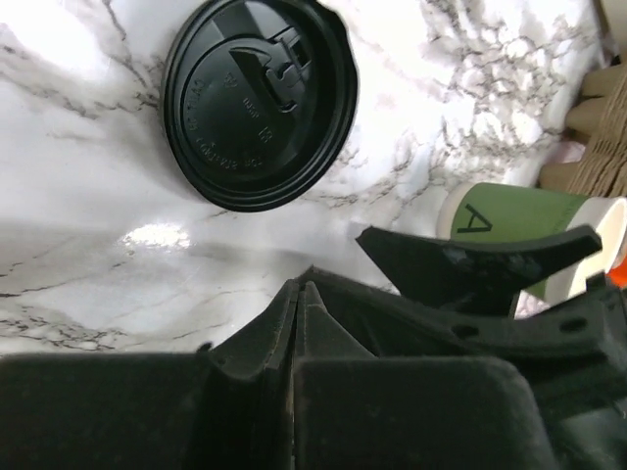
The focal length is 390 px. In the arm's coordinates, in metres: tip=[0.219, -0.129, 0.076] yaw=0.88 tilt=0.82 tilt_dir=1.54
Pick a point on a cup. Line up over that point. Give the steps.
Cup: at (519, 214)
Going straight down, the gripper lands at: (221, 238)
Gap right in the picture ≈ 0.196 m
Gap up in the picture ≈ -0.016 m (measured in the arm's xy plane; from this camera angle, the point appears above the landing spot)
Picture right, in the arm's axes = (cos(yaw), sin(yaw)) = (cos(0.88), sin(0.88)) = (0.637, 0.771)
Picture up, in the arm's axes = (-sin(yaw), cos(yaw)) = (-0.771, 0.637)
Move = gap right × picture right + gap up × picture up = 0.196 × (0.637, 0.771) + (-0.016) × (-0.771, 0.637) = (0.137, 0.141) m
Goal = tip + move = (0.219, -0.129) + (0.137, 0.141) = (0.356, 0.012) m
Length of the move = √(0.137² + 0.141²) = 0.197 m
Lined up to begin with (within 0.02 m)? 0.197 ≥ 0.02, so no
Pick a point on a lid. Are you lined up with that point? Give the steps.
Lid: at (257, 98)
Going straight down, the gripper lands at: (221, 238)
Gap right in the picture ≈ 0.018 m
Gap up in the picture ≈ 0.067 m
Picture right, in the arm's axes = (cos(yaw), sin(yaw)) = (cos(0.88), sin(0.88)) = (0.637, 0.771)
Picture up, in the arm's axes = (-sin(yaw), cos(yaw)) = (-0.771, 0.637)
Move = gap right × picture right + gap up × picture up = 0.018 × (0.637, 0.771) + 0.067 × (-0.771, 0.637) = (-0.040, 0.057) m
Goal = tip + move = (0.219, -0.129) + (-0.040, 0.057) = (0.179, -0.072) m
Length of the move = √((-0.040)² + 0.057²) = 0.070 m
Lined up (within 0.02 m)? 0.070 ≥ 0.02, so no
